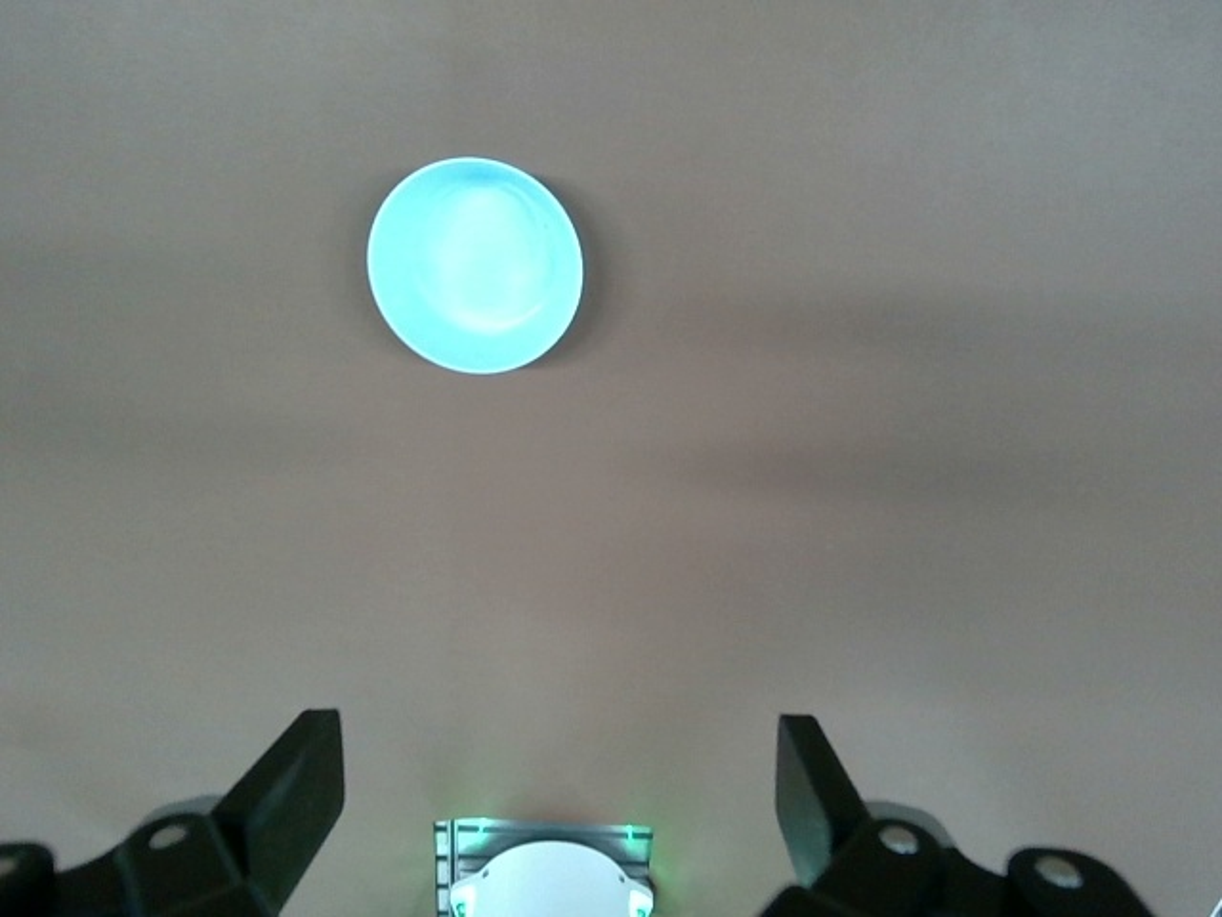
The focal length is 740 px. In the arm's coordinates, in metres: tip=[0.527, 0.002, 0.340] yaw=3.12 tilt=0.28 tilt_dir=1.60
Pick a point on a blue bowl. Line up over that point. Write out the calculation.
Blue bowl: pixel (472, 243)
Going straight down, the gripper lands at: (584, 348)
Gap right in the image ≈ -0.066 m
Gap up in the image ≈ 0.068 m
Image right, in the arm's axes = (cos(yaw), sin(yaw)) = (cos(3.12), sin(3.12)) = (-1.000, 0.022)
Image up, in the arm's axes = (-sin(yaw), cos(yaw)) = (-0.022, -1.000)
Move = gap right * image right + gap up * image up = -0.066 * (-1.000, 0.022) + 0.068 * (-0.022, -1.000) = (0.065, -0.069) m
Target = tip + move = (0.527, 0.002) + (0.065, -0.069) = (0.592, -0.067) m
Length of the move = sqrt(0.065^2 + (-0.069)^2) = 0.095 m
Lined up to begin with (within 0.02 m)? 0.095 >= 0.02, so no
